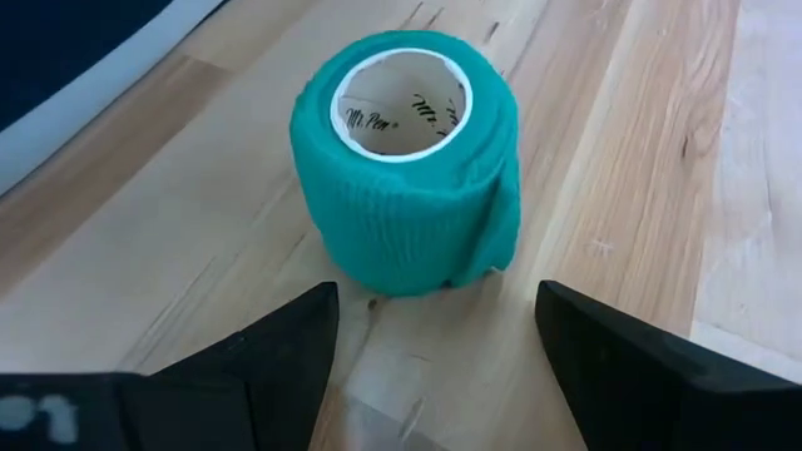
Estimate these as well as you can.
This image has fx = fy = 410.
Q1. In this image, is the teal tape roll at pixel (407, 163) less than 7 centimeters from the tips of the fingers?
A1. yep

